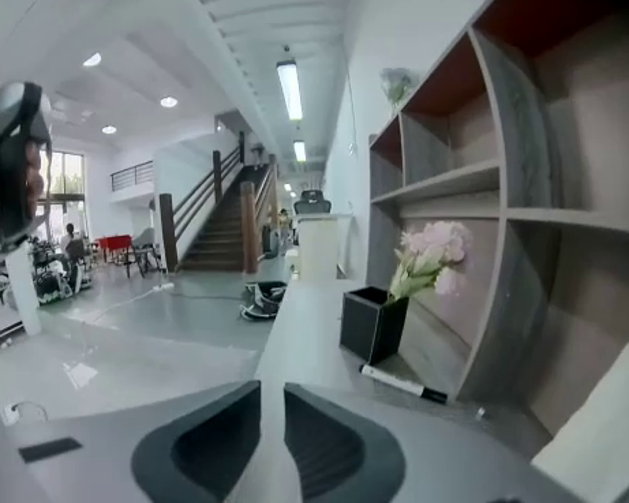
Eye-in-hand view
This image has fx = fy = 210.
Where in the image do you see a vase, and how far from the camera (in centimeters)?
Answer: <375, 323>, 32.6 cm
Depth of the surface at <441, 158> from the viewer? Tell me briefly.
Answer: About 49.5 cm from the camera.
Looking at this photo, what's the depth of the surface at <303, 225>? Tell me briefly.
Answer: About 154.2 cm from the camera.
